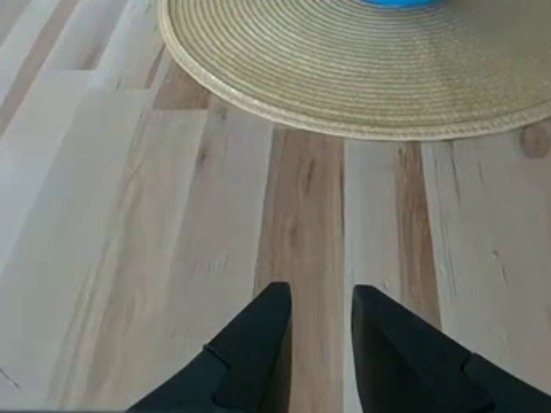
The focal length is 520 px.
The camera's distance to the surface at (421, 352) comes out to 2.9 inches.
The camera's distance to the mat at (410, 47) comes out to 14.3 inches.
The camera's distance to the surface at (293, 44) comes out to 14.8 inches.
